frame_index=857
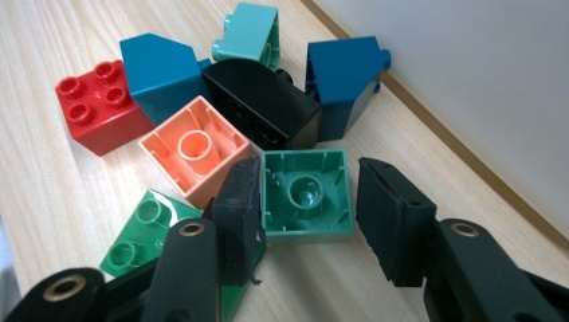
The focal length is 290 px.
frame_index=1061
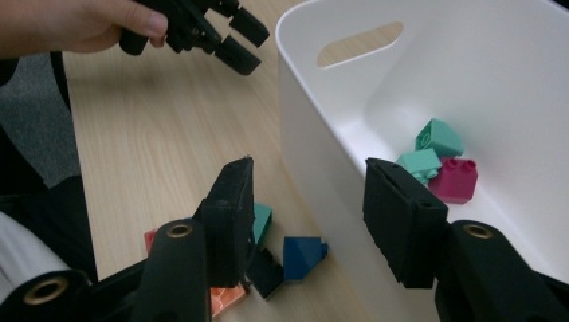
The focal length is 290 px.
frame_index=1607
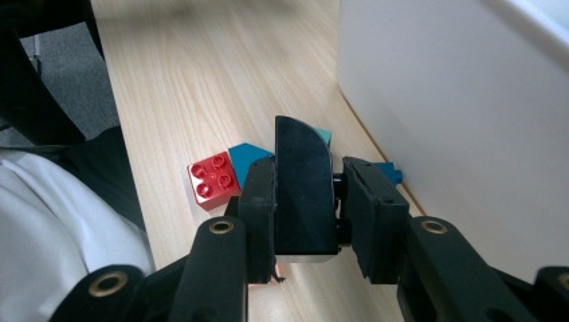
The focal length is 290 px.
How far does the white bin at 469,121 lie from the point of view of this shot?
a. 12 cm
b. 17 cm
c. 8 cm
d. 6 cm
a

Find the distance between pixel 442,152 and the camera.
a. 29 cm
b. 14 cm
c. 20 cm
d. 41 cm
b

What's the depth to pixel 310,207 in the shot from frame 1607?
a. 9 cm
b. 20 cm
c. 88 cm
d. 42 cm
a

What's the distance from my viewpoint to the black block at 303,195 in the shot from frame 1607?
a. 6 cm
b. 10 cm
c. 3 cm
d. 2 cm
b

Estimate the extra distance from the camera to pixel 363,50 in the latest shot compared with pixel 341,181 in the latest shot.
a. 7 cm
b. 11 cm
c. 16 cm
a

